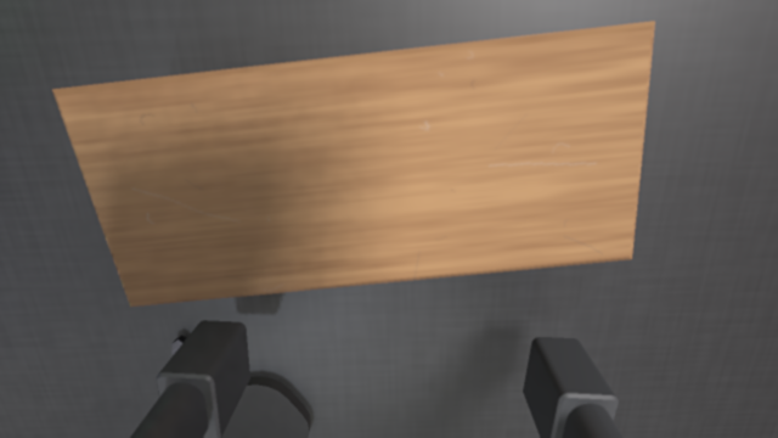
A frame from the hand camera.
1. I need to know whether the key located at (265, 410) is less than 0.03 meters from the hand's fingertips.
no
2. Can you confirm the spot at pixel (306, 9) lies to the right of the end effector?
no
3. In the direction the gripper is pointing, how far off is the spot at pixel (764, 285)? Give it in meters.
0.018
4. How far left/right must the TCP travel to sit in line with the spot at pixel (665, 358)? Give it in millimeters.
right 75
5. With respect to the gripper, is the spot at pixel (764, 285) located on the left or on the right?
right
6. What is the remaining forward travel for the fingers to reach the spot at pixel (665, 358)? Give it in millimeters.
17
